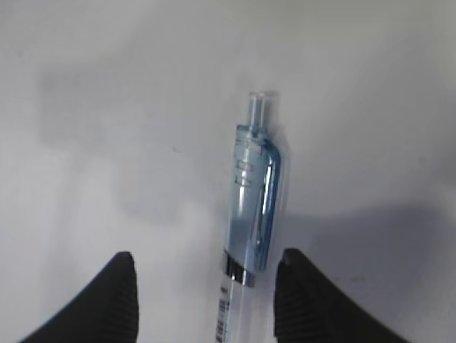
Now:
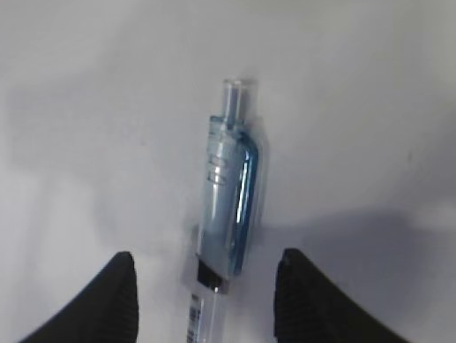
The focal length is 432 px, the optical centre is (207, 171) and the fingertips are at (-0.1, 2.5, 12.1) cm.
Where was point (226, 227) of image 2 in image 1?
[252, 226]
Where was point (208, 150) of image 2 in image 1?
[235, 156]
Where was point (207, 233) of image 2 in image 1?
[235, 231]
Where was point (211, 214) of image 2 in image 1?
[238, 213]
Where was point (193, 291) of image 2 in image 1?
[222, 284]
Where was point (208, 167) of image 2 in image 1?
[235, 171]
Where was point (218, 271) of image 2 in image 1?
[245, 266]
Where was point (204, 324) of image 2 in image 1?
[232, 315]
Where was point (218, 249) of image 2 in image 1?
[245, 246]
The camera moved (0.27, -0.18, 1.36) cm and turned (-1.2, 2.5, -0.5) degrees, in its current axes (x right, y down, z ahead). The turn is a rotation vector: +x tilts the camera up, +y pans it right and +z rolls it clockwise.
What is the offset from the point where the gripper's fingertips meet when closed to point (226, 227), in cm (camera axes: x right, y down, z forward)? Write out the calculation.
In image 1: (252, 226)
Lens distortion: small, but the parallax is too slight for a reliable depth
Estimated depth ≈ 12.9 cm
Right of the camera = (x - centre x) * depth / focal length = (226 - 207) * 12.9 / 432 = 0.6 cm
Down from the camera = (y - centre y) * depth / focal length = (227 - 171) * 12.9 / 432 = 1.7 cm
From the fingertips = (right, down, depth) - fingertips = (0.6, 1.7, 12.9) - (-0.1, 2.5, 12.1) = (0.7, -0.8, 0.8) cm
Between the fingers? maybe
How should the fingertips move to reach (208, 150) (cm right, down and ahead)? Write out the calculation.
In image 1: (235, 156)
Lens distortion: small
Corrected for the turn = (235, 156) rotated by (1.2, -2.5, 0.5) degrees = (216, 147)
Shift in x = 216 - 208 = 8 px, too small to triangulate
Estimated depth ≈ 13.0 cm
Right of the camera = (x - centre x) * depth / focal length = (208 - 207) * 13.0 / 432 = 0.0 cm
Down from the camera = (y - centre y) * depth / focal length = (150 - 171) * 13.0 / 432 = -0.6 cm
From the fingertips = (right, down, depth) - fingertips = (0.0, -0.6, 13.0) - (-0.1, 2.5, 12.1) = (0.1, -3.1, 0.9) cm
Between the fingers? no
